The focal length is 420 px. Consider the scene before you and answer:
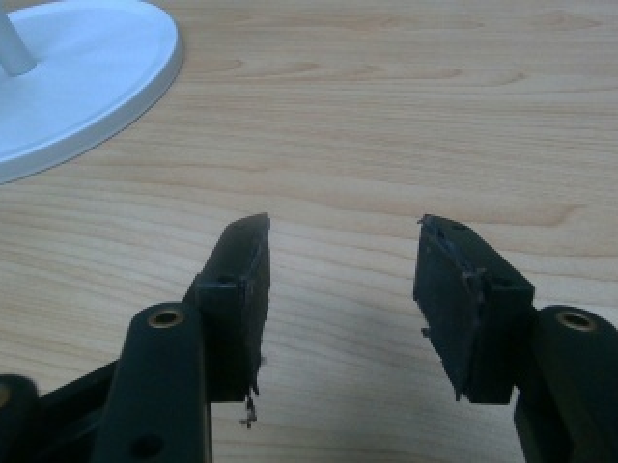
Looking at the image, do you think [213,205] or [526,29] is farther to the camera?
[526,29]

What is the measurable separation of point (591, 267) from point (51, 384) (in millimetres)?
197

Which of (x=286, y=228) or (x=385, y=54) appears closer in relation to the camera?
(x=286, y=228)

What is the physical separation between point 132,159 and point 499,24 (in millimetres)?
240

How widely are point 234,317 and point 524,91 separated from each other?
215 millimetres

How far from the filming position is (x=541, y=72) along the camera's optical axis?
0.760ft

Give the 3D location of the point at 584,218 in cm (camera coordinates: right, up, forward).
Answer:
(11.0, 0.5, 16.8)

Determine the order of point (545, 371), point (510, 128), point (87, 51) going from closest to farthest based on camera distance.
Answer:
point (545, 371)
point (510, 128)
point (87, 51)

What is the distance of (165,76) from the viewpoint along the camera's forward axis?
25.5cm

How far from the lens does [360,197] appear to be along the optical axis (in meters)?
0.186

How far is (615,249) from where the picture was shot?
0.158 m

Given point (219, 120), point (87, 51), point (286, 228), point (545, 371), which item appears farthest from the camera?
point (87, 51)

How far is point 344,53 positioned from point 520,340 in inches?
9.14

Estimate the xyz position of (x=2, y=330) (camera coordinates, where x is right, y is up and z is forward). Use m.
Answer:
(-0.119, -0.039, 0.160)

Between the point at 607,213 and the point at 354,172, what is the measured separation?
10.4cm

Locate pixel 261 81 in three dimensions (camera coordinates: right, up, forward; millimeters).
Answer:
(-29, 90, 253)

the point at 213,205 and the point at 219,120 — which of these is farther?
the point at 219,120

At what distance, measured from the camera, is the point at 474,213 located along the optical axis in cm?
17.5

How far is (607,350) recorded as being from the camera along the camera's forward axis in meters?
0.062

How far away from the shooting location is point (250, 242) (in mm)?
90

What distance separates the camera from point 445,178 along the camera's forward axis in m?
0.189

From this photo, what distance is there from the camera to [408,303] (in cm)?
15.2

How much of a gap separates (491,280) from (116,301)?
14.2cm
